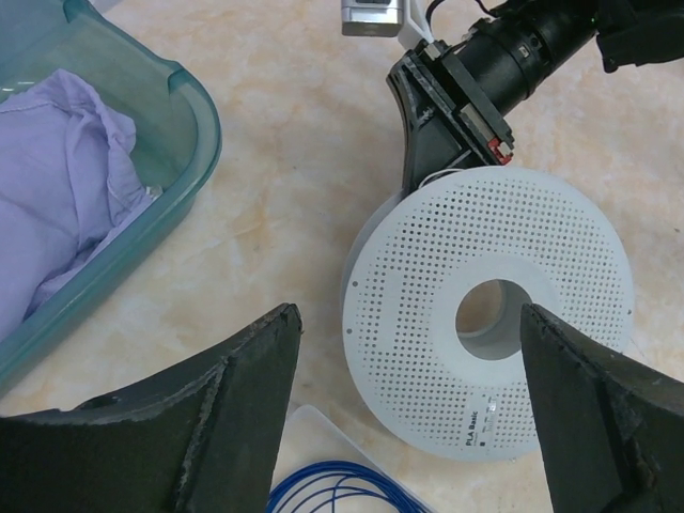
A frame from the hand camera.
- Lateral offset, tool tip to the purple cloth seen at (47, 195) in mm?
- 245 millimetres to the left.
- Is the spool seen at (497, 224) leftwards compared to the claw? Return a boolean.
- False
